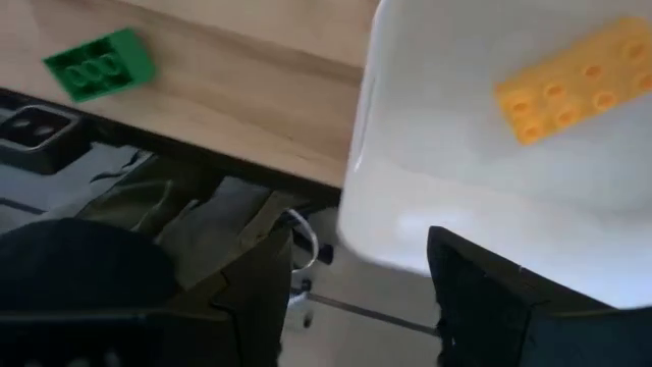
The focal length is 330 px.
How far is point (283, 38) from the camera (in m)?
0.196
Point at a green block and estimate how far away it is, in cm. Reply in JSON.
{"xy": [100, 62], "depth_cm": 20.7}
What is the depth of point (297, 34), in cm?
19.3
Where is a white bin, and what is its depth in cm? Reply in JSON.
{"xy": [479, 194], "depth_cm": 22.8}
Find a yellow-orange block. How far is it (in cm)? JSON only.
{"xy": [576, 84], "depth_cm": 17.5}
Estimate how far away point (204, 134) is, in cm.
25.2
